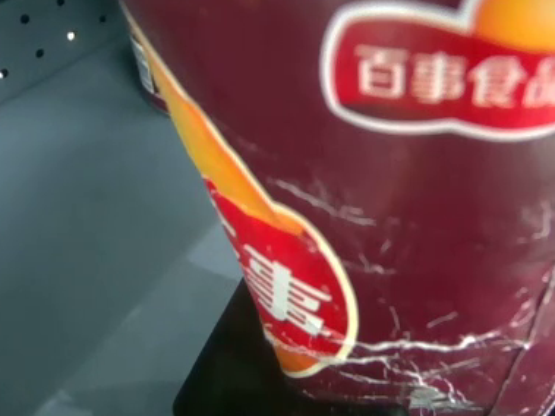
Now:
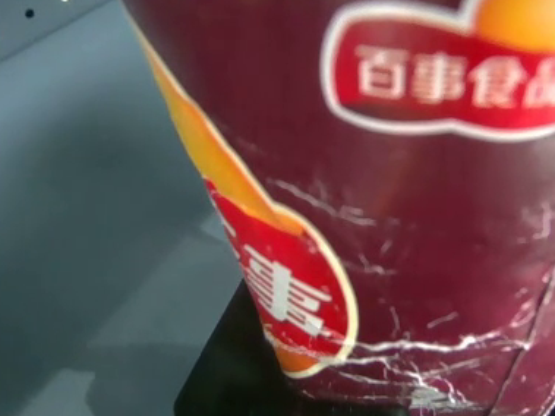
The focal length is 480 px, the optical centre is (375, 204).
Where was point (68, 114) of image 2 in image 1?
[75, 144]
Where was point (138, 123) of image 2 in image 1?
[140, 151]
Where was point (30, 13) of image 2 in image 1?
[39, 53]
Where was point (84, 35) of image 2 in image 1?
[90, 71]
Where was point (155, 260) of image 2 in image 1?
[156, 276]
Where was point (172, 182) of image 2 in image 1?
[171, 204]
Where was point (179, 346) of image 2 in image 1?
[177, 354]
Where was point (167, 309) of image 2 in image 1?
[167, 321]
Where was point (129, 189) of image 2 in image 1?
[131, 212]
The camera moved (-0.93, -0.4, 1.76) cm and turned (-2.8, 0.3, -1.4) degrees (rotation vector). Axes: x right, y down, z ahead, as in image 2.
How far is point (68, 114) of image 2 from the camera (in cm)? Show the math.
Same point in image 1: (75, 144)
Lens distortion: small
With the camera's turn undone = (75, 144) rotated by (2.8, -0.3, 1.4) degrees = (71, 112)
Parallax in x = 71 - 68 = 3 px, too small to triangulate
Depth by eye ≈ 24.6 cm
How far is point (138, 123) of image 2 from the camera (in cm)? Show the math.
Same point in image 1: (140, 151)
Lens distortion: small
With the camera's turn undone = (140, 151) rotated by (2.8, -0.3, 1.4) degrees = (137, 121)
Parallax in y = 121 - 123 = -2 px, too small to triangulate
Depth by eye ≈ 25.2 cm
